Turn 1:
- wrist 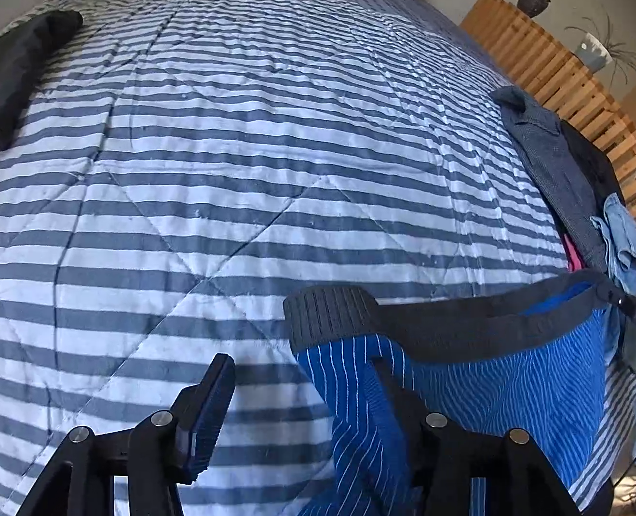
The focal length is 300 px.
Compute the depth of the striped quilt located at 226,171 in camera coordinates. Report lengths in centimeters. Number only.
17.8

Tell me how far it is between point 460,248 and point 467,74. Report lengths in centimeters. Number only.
43.8

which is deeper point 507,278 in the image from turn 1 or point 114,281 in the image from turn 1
point 507,278 in the image from turn 1

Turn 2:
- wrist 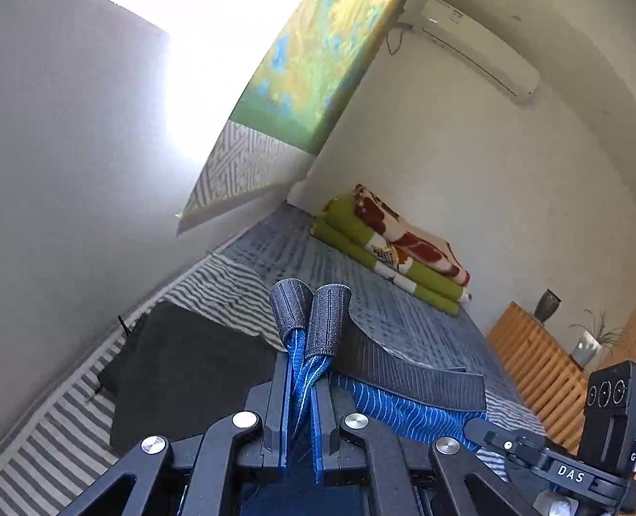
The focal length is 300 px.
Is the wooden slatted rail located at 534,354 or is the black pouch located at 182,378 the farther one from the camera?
wooden slatted rail

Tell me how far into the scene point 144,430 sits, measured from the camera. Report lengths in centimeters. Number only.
25.1

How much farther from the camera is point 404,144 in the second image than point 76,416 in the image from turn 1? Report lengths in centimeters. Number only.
150.4

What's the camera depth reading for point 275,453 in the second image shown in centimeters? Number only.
6.5

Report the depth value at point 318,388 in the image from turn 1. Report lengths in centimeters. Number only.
13.2

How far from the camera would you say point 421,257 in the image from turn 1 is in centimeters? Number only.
20.1

